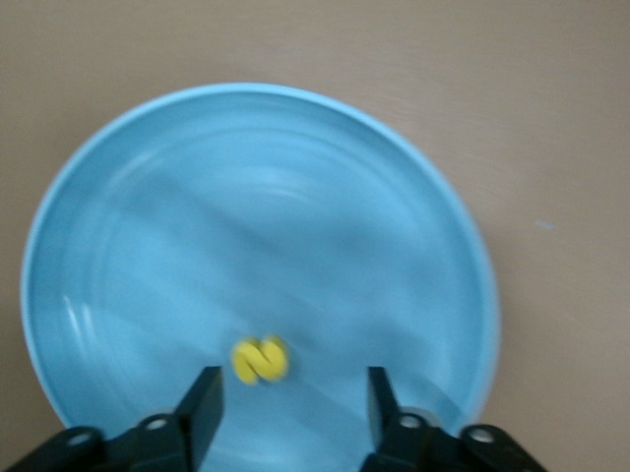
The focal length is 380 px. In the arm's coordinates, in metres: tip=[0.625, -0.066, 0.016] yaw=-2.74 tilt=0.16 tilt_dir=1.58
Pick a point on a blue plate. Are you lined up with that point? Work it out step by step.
Blue plate: pixel (232, 211)
Going straight down, the gripper lands at: (298, 365)
Error right in the image ≈ -0.027 m
Error up in the image ≈ 0.072 m
Image right, in the arm's axes = (cos(yaw), sin(yaw)) = (cos(-2.74), sin(-2.74)) = (-0.920, -0.391)
Image up, in the arm's axes = (-sin(yaw), cos(yaw)) = (0.391, -0.920)
Move = error right * image right + error up * image up = -0.027 * (-0.920, -0.391) + 0.072 * (0.391, -0.920) = (0.053, -0.056) m
Target = tip + move = (0.625, -0.066) + (0.053, -0.056) = (0.678, -0.122) m
Length of the move = sqrt(0.053^2 + (-0.056)^2) = 0.077 m
Lined up (within 0.02 m)? 0.077 >= 0.02, so no
